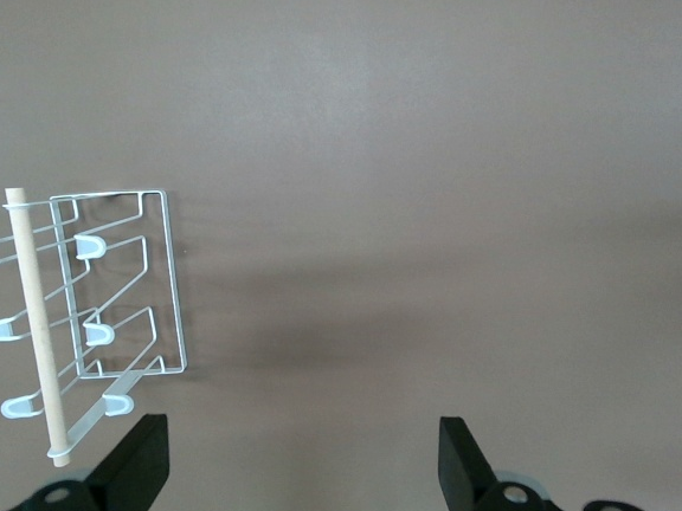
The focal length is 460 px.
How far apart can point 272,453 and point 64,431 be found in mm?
274

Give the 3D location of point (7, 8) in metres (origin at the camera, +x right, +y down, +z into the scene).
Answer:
(-0.359, -0.266, 0.483)

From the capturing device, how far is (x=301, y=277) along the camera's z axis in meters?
0.558

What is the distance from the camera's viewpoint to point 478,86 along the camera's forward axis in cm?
51.8

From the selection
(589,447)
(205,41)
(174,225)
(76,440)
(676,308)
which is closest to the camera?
(76,440)

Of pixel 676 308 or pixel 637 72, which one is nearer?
pixel 637 72

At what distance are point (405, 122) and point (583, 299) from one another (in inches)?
12.42

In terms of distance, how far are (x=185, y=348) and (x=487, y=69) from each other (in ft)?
1.607

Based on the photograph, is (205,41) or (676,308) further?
(676,308)

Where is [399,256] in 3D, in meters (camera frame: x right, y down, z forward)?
(0.071, 0.001, 0.557)

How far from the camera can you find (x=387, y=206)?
0.544 meters

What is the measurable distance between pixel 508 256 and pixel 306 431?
343mm

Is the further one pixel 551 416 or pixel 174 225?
pixel 551 416

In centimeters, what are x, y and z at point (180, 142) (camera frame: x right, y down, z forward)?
(-18.4, -12.9, 51.9)

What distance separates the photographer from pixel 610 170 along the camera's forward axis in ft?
1.786

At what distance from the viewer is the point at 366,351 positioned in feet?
1.911

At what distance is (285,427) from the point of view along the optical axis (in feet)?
1.972

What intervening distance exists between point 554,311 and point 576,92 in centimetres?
26.4

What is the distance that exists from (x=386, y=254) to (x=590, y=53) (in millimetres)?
324

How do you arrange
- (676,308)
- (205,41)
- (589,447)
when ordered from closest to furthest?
(205,41) < (676,308) < (589,447)

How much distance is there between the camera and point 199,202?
53.5cm

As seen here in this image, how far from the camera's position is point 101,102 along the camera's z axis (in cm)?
50.7

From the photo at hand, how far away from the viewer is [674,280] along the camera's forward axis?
577mm
